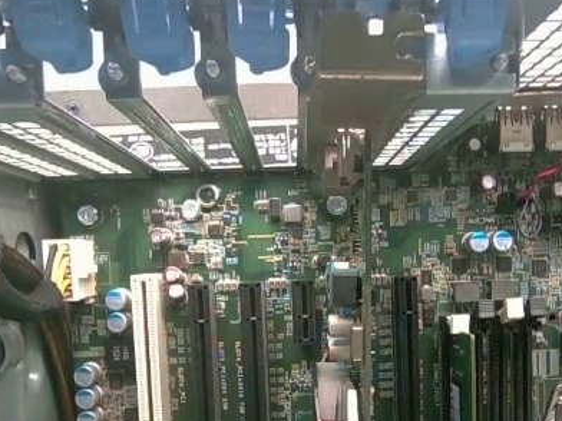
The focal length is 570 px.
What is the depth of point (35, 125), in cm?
13.6
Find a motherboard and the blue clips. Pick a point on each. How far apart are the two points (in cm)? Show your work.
Motherboard: pixel (546, 232), depth ≈ 23.2 cm
Blue clips: pixel (158, 17), depth ≈ 10.4 cm
Offset across the image ≈ 12.7 cm
Depth offset = 23.2 − 10.4 = 12.8 cm
Distance = √(offset across the image² + depth offset²) = √(12.7² + 12.8²) = 18.0 cm
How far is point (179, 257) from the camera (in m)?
0.23
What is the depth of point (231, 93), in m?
0.12
